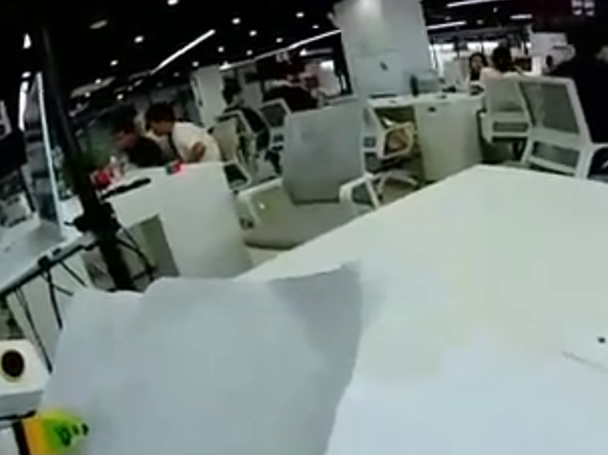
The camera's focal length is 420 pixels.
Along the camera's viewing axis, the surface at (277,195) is 2.34 m out.
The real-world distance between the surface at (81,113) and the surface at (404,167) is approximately 4.44 m.
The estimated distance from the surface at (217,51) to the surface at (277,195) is 4.41 m.
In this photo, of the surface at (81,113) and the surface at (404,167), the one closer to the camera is the surface at (404,167).
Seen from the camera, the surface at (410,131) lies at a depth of 3.40 m.
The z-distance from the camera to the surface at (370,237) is 0.67 m.
